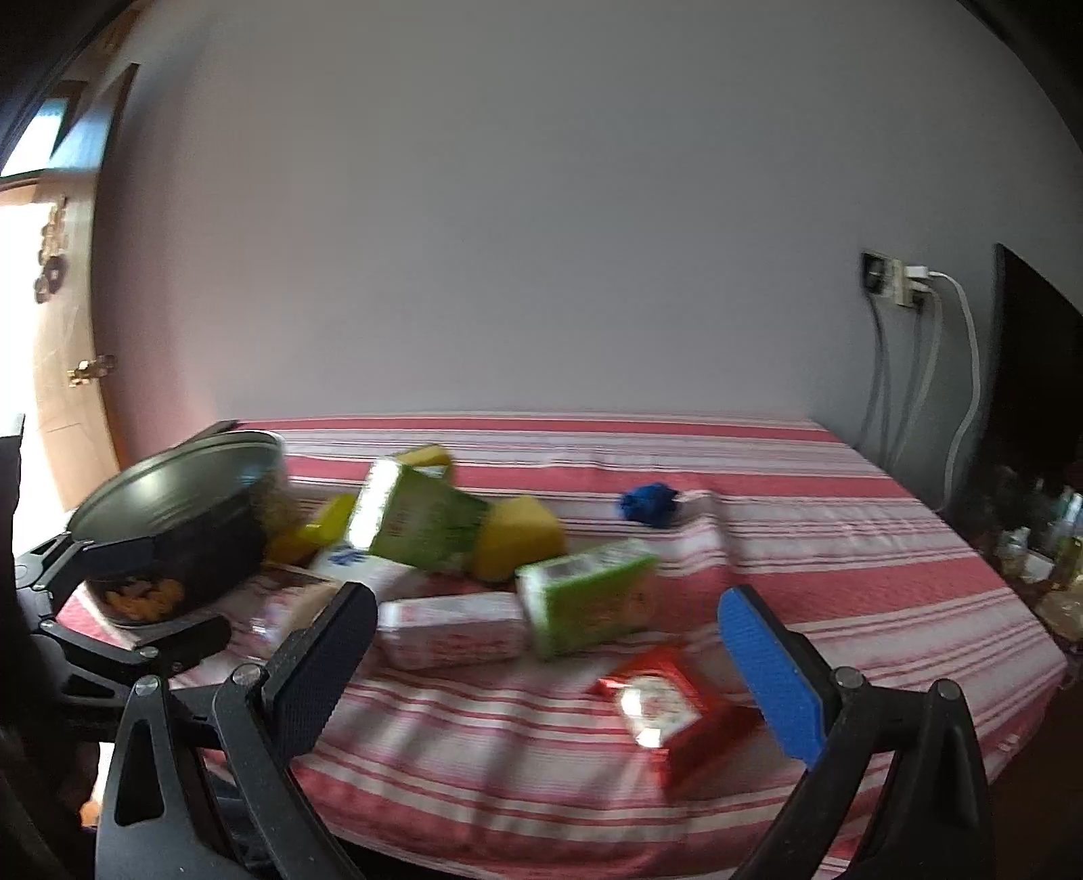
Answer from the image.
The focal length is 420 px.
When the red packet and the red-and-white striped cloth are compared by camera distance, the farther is the red-and-white striped cloth.
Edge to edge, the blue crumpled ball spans 34 mm.
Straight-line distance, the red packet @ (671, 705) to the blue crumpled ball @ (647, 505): 176 mm.
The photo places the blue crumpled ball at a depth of 304 mm.
